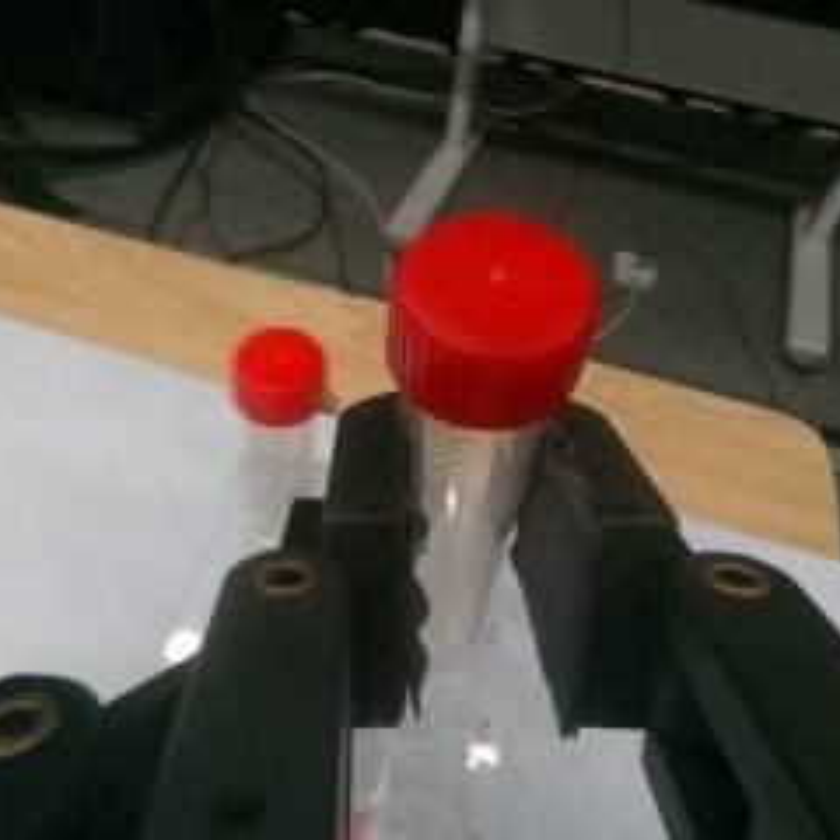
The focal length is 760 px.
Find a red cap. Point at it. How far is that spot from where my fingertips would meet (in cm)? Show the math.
Where the fingertips would meet: at (451, 464), depth ≈ 11.2 cm
Red cap: at (281, 358), depth ≈ 16.4 cm
Forward = object depth - fingertip depth = 16.4 - 11.2 = 5.2 cm
Right of the fingertips ≈ -3.2 cm
Down from the fingertips ≈ -2.0 cm
Total distance = √(forward² + right² + down²) = √(5.2² + (-3.2)² + (-2.0)²) = 6.4 cm
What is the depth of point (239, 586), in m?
0.07
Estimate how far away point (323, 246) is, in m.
1.43
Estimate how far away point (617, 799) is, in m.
0.23
